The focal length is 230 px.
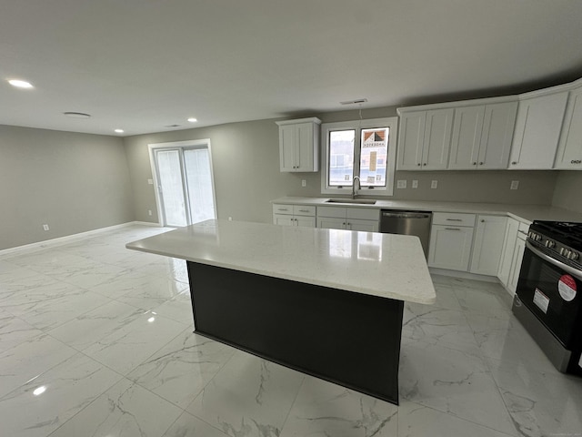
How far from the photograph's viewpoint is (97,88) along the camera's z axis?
2.58m

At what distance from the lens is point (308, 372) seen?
5.57ft

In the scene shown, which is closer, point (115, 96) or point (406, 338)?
point (406, 338)

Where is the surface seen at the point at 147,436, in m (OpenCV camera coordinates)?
(-0.80, 1.22, 1.31)

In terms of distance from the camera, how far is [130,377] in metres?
1.71

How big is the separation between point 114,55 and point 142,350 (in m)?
2.43

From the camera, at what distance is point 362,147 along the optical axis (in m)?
3.82

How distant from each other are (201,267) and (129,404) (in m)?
0.96

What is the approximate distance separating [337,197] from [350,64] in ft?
7.41

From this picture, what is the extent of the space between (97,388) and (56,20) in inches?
94.6

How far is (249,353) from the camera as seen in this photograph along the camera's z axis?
191 cm

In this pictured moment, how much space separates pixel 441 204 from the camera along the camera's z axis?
3.28m

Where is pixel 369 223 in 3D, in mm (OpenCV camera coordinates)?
(1117, 71, 3332)

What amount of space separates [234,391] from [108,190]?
20.4 ft

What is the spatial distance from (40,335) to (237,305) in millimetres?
1962

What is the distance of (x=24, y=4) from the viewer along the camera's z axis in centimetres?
129

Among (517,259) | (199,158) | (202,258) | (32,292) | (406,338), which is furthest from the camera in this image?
(199,158)

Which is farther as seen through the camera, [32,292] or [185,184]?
[185,184]

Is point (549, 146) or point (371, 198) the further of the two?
point (371, 198)

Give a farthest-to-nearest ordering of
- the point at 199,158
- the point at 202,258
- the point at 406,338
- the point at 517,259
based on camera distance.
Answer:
the point at 199,158 → the point at 517,259 → the point at 406,338 → the point at 202,258

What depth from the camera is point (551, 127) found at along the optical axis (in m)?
2.47

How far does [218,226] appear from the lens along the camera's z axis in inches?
92.2

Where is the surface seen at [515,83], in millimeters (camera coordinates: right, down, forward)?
(2464, -1485, 2580)
